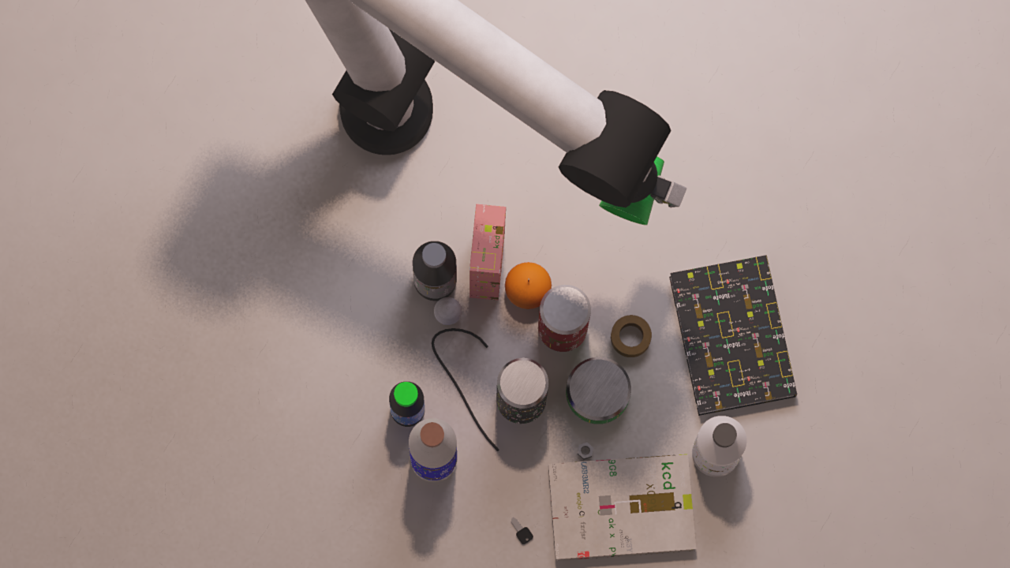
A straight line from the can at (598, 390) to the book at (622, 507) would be 0.16 m long.
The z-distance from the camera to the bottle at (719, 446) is 3.77 m.
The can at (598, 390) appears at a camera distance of 3.88 m.
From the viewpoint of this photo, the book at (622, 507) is 3.86 m away.
